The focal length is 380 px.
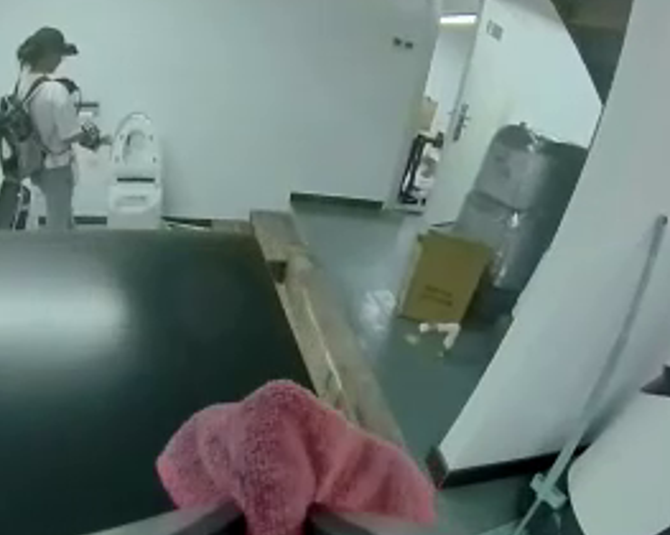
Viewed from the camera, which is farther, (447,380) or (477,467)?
(447,380)

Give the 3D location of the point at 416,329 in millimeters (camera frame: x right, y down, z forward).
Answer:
(454, 338, 2112)

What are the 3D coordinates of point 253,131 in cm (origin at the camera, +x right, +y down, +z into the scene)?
(-67.0, -117.9, 319.3)

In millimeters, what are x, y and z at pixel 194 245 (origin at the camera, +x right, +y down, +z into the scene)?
(-129, -22, 340)

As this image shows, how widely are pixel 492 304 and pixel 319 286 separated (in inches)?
40.20

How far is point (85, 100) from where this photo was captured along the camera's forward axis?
258.2 centimetres

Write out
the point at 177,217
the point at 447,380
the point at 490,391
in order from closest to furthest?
the point at 490,391 → the point at 447,380 → the point at 177,217

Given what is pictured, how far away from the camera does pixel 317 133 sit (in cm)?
338.8

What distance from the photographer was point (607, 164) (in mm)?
809

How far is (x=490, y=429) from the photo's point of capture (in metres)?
1.11

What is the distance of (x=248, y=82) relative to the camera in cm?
298.5

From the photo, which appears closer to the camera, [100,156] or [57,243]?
[57,243]

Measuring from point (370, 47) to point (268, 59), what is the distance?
34.65 inches

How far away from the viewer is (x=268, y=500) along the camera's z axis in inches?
3.57

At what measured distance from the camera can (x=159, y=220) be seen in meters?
2.90

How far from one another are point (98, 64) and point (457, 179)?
328.5 cm

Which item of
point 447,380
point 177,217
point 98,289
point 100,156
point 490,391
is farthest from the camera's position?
point 177,217

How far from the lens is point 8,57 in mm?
2188

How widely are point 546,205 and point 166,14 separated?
2891 millimetres

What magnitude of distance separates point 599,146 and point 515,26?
317.3cm

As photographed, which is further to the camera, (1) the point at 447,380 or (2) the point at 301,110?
(2) the point at 301,110

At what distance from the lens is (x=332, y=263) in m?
2.68

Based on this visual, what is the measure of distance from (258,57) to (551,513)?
334.5cm
